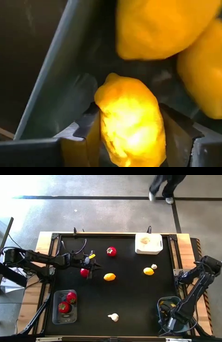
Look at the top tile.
<question>What's the depth of the lemon seen at [130, 121] in this frame? Reply in plain English.</question>
<answer>Around 84 millimetres.</answer>
<question>the depth at pixel [105, 142]? Reply in plain English.</question>
<answer>About 91 millimetres from the camera.</answer>
<question>Pixel [217, 30]: less than 40 millimetres from camera?</question>
<answer>No.</answer>
